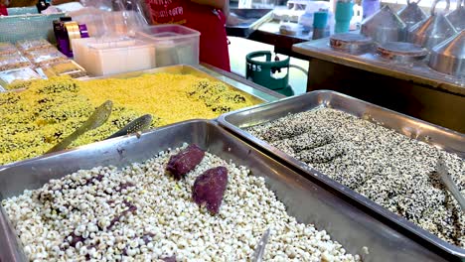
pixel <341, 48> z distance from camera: 1.97m
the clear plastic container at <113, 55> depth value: 1.69m
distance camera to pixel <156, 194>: 1.21m
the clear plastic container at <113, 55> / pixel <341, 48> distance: 0.77m
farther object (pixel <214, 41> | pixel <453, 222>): pixel <214, 41>
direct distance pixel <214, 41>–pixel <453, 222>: 1.36m
